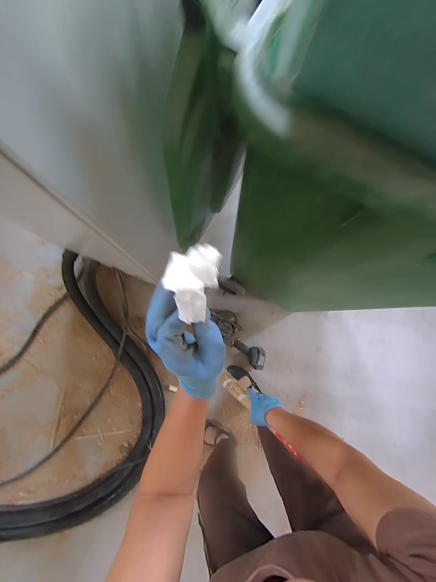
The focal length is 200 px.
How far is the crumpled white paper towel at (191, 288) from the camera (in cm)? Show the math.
Opposite edges: (196, 244), (196, 323)
Physical size ≈ 8.4 cm
Size in pixels = 323 - 244 = 79 px
Distance = focal length · physical size / size in pixels = 200 · 8.4 / 79 = 21.3 cm
